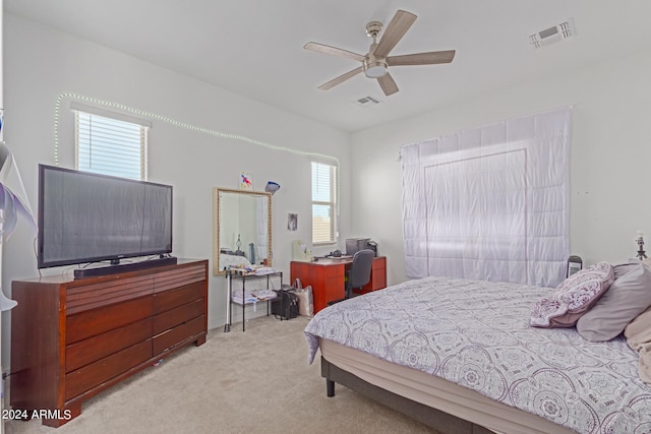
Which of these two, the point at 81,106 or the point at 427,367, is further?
the point at 81,106

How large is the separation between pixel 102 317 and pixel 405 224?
12.4 feet

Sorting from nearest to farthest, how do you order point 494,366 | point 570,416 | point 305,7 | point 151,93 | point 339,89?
point 570,416 < point 494,366 < point 305,7 < point 151,93 < point 339,89

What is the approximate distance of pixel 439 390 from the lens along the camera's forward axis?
158 cm

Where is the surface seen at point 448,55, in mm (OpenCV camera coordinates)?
(937, -1237, 2445)

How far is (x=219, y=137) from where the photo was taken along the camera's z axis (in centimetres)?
379

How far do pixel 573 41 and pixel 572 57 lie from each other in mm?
360

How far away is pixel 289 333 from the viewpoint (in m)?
3.48

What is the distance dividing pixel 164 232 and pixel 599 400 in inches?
123

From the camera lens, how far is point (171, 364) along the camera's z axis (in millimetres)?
2705

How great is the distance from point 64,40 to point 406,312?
3.48m

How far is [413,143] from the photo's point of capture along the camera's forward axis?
472cm

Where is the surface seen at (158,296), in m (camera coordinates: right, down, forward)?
(-1.37, 0.65, 2.62)

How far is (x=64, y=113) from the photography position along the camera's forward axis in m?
2.67

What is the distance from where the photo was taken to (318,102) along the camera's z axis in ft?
13.9

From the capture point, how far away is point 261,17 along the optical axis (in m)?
2.53

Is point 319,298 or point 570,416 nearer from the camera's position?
point 570,416

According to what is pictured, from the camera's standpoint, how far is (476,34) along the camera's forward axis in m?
2.75

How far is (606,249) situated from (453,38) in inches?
103

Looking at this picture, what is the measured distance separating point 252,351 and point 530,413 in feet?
7.67

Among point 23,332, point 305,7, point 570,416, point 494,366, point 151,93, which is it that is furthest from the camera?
point 151,93

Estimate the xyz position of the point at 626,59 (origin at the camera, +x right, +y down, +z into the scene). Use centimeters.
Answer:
(298, -157, 318)

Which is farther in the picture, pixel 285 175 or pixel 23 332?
pixel 285 175
